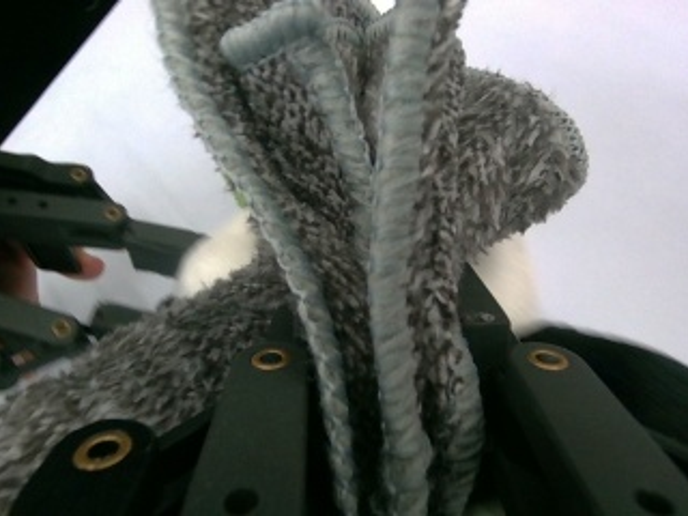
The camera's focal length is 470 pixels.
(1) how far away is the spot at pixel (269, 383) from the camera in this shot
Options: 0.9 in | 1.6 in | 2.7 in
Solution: 2.7 in
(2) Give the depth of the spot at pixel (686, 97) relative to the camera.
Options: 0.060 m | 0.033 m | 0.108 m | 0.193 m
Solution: 0.193 m
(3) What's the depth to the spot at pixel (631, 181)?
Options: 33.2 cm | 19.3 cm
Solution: 19.3 cm
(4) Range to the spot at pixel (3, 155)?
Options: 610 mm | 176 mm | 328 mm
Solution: 176 mm
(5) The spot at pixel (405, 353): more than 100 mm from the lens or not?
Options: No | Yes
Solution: No
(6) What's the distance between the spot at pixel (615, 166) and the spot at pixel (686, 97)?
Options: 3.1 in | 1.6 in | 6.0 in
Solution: 1.6 in
